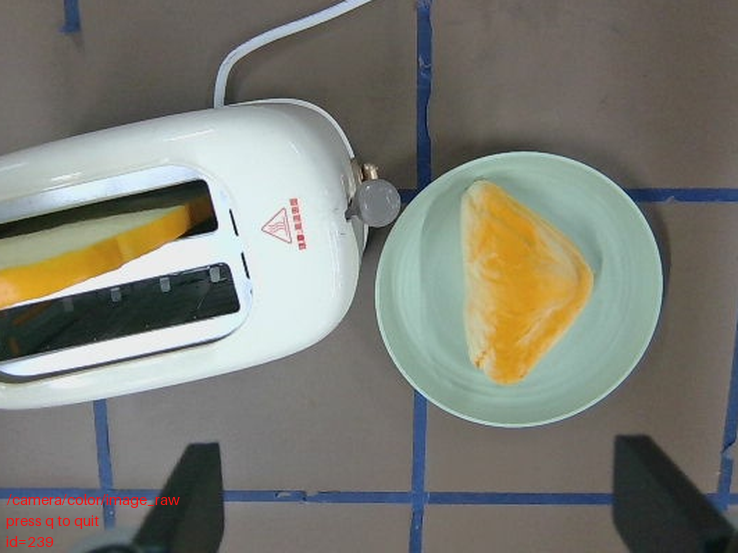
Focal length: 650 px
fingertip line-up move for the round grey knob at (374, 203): 0.009 m left, 0.050 m up
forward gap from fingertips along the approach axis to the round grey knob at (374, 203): 0.164 m
